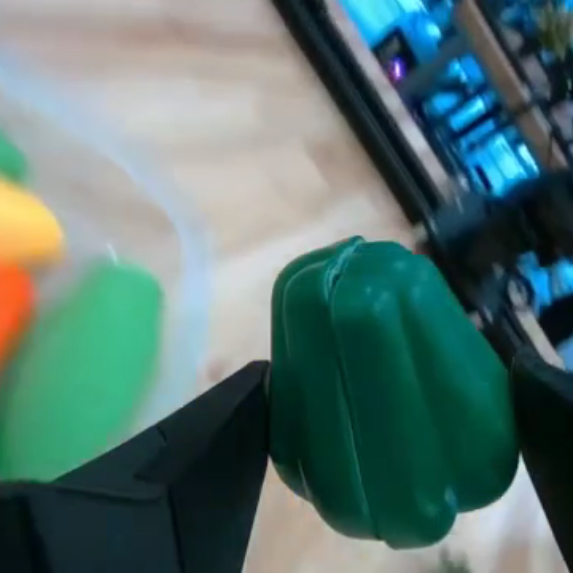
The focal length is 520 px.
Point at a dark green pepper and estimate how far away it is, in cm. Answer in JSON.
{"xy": [393, 448], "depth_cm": 8.4}
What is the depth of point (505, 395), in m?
0.092
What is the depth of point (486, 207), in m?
0.542
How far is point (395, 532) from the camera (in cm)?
8.8
